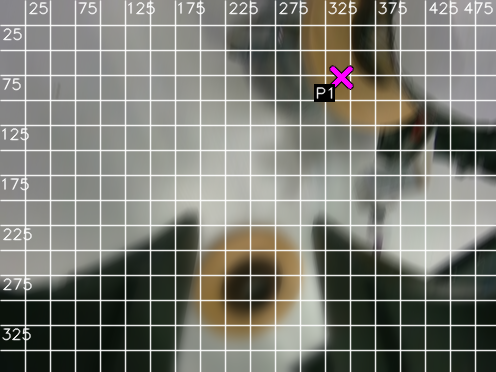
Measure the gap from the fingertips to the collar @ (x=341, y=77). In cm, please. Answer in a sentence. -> Measured from the fingertips, the collar @ (x=341, y=77) is 11.3 cm away.
